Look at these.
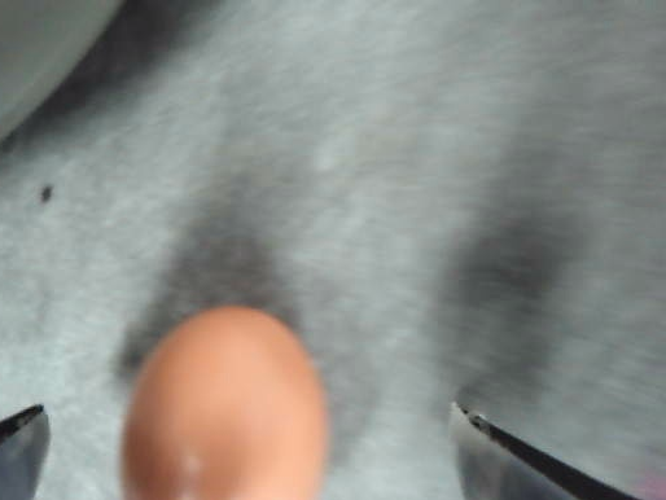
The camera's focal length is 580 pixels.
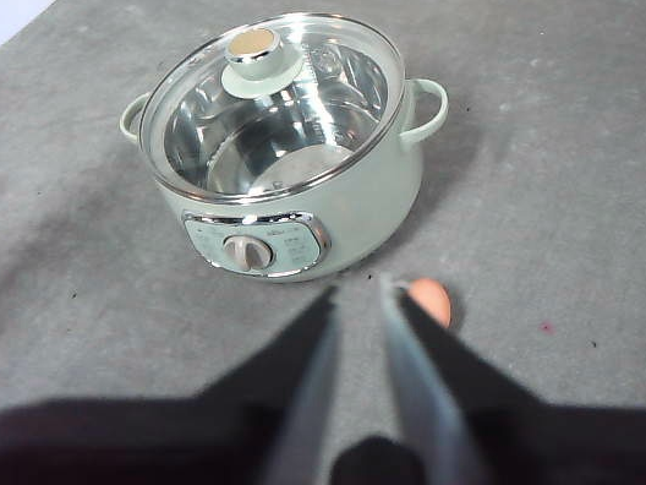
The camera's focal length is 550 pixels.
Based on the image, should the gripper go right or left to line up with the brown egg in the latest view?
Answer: Right
